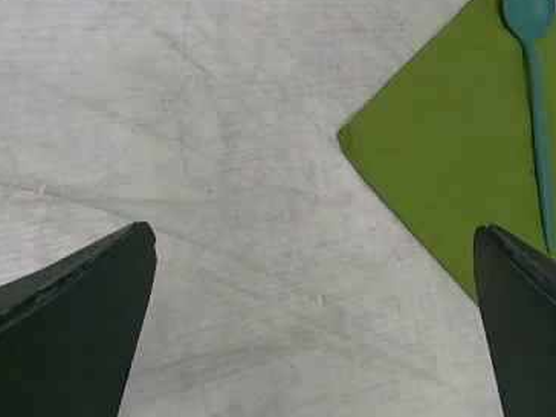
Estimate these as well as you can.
### Suppose the teal round-bowled metal spoon seen at [527, 8] is slid to the right in the camera's view while the gripper stays still. Relative to the gripper, is the teal round-bowled metal spoon seen at [527, 8] moving away from it or toward it?
away from it

### If you push the teal round-bowled metal spoon seen at [527, 8] sideways from its right side, as seen from the camera, does it move away from the gripper or toward the gripper?
toward the gripper

